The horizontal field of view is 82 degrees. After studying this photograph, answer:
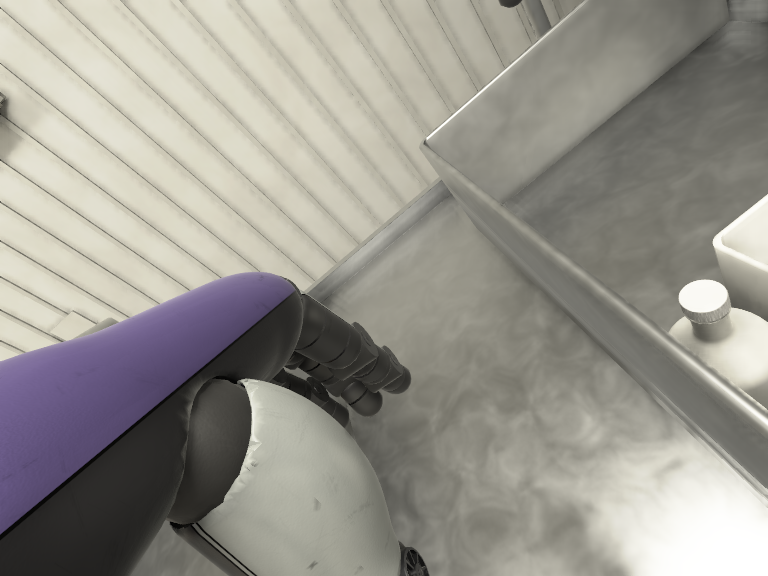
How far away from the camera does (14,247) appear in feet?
6.860

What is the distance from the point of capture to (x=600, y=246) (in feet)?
2.503

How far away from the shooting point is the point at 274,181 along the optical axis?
224.9cm

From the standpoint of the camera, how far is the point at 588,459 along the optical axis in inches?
22.61

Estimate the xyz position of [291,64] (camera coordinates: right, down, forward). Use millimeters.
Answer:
(-416, -1005, 1993)

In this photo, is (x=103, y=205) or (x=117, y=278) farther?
(x=117, y=278)

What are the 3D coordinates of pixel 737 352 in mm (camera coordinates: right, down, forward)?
(325, 59, 407)

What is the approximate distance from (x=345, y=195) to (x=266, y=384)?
2.321 metres

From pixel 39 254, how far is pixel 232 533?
2602 millimetres

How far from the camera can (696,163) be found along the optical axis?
74.5 centimetres

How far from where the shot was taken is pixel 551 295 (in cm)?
71.5

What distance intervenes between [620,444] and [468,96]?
6.863 feet

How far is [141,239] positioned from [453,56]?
1.792 m

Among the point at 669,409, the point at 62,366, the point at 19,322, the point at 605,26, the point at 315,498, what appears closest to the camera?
the point at 62,366

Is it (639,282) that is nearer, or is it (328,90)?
(639,282)

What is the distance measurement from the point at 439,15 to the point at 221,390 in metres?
2.320

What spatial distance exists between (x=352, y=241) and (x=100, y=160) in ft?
4.132

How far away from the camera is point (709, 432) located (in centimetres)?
43.2

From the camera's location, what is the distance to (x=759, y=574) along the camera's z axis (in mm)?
424

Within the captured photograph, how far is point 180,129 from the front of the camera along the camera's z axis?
2013 mm

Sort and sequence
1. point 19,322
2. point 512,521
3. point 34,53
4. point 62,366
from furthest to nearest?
point 19,322 > point 34,53 > point 512,521 > point 62,366

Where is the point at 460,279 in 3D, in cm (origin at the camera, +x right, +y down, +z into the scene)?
(16.0, -1.8, 92.9)

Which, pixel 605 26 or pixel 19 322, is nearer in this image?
pixel 605 26
